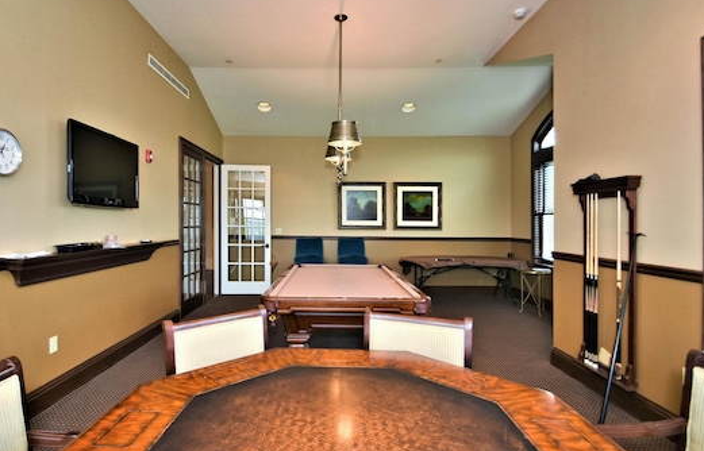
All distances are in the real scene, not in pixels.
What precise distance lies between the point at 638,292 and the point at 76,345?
408cm

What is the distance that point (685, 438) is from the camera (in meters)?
1.40

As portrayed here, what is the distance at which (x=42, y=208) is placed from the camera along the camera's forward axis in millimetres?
2375

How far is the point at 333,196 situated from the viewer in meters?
6.72

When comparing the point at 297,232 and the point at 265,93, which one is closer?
the point at 265,93

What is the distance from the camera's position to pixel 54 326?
2.50 m

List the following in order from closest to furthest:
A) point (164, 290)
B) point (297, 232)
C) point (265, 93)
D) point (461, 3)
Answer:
point (461, 3) < point (164, 290) < point (265, 93) < point (297, 232)

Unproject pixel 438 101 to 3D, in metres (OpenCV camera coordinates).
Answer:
(1.32, -1.94, 5.84)

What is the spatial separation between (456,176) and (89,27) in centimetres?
580

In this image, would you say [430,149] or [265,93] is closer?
[265,93]

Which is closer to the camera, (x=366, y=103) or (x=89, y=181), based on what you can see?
(x=89, y=181)

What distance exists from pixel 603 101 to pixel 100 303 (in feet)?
14.1

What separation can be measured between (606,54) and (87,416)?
4428 mm

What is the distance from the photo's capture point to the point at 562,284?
3.44 m

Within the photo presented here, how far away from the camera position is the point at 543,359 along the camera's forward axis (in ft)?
11.9

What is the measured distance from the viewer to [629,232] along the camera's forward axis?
2.70m

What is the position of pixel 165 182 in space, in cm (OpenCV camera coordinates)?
(-221, -51, 417)

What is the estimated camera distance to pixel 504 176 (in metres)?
6.98

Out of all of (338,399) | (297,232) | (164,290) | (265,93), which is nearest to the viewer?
(338,399)

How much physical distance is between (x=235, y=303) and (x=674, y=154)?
17.1ft

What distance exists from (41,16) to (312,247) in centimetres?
473

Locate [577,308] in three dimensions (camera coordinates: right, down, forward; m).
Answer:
(1.85, 0.68, 3.26)

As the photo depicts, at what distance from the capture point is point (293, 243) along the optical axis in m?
6.67
